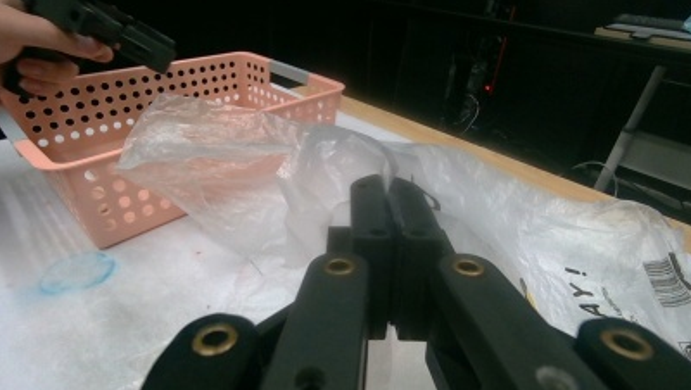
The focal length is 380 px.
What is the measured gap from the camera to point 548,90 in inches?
64.05

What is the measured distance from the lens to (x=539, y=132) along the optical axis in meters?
1.705

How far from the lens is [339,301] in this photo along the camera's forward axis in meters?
0.063

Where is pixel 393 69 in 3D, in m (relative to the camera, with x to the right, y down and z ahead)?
(0.198, -0.519, 1.551)

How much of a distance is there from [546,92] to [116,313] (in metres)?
1.811

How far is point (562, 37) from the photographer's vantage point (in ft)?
2.945

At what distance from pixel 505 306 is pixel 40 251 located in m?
0.363

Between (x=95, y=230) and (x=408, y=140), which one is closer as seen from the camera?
(x=95, y=230)

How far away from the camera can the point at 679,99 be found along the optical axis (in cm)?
123.8

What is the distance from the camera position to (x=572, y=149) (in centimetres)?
158.8

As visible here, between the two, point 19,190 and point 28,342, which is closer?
point 28,342

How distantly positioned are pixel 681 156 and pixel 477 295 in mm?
1697

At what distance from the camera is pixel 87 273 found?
0.930ft

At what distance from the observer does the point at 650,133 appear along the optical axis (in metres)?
1.326

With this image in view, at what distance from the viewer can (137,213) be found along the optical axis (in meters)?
0.310

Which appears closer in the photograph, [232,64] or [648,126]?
[232,64]

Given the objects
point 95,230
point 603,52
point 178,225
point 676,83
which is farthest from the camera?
point 676,83

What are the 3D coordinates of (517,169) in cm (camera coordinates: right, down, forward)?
(22.0, -3.2, 47.5)

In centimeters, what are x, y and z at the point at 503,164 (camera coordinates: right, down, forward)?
(20.6, -4.0, 48.5)

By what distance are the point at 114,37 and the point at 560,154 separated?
175.6cm

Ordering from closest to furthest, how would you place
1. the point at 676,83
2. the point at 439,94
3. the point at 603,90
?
the point at 676,83, the point at 603,90, the point at 439,94

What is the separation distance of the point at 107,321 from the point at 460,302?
264mm

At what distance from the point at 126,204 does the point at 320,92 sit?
0.240 meters
